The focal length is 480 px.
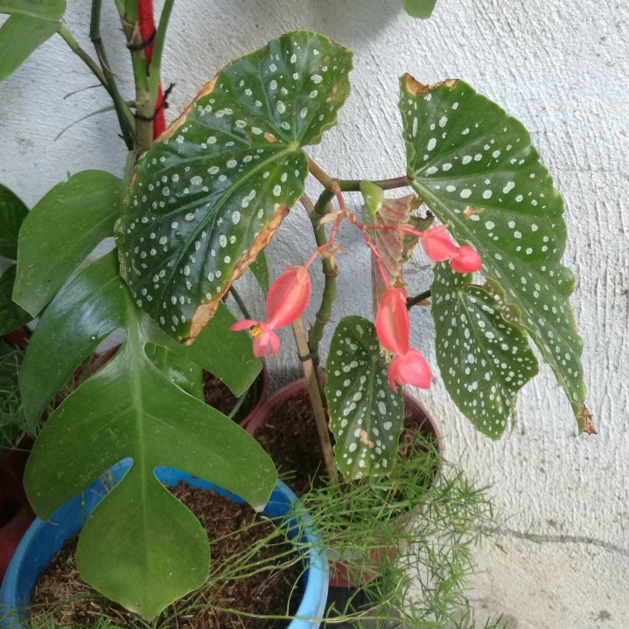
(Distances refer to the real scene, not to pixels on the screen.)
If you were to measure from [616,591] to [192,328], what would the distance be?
1.00 meters

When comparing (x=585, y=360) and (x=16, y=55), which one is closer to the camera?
(x=16, y=55)

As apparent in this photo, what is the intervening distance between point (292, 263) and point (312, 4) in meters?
0.42

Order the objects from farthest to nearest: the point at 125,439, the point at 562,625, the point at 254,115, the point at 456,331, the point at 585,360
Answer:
the point at 562,625, the point at 585,360, the point at 456,331, the point at 125,439, the point at 254,115

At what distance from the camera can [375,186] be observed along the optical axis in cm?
40

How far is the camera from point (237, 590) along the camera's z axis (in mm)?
678

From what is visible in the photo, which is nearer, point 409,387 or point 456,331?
point 456,331

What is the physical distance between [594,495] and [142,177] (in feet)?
3.08

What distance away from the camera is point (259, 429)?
88cm

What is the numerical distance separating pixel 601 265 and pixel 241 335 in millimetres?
536

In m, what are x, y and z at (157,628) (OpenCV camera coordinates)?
(-0.20, 0.40, 0.61)

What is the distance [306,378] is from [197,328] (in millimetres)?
257

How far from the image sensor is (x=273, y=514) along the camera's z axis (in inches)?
28.5

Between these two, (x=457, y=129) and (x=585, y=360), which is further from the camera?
(x=585, y=360)

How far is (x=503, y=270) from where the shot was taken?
0.44 meters

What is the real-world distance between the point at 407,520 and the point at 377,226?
1.81 feet

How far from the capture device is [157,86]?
63 centimetres

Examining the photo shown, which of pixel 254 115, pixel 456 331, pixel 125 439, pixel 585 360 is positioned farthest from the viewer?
pixel 585 360

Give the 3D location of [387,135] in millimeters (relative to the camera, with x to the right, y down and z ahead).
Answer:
(110, -270, 718)

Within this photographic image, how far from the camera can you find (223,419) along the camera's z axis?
0.53 metres

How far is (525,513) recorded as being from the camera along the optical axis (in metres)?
0.96

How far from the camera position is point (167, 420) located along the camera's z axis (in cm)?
53

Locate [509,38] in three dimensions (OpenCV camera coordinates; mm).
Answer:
(246, -349, 602)
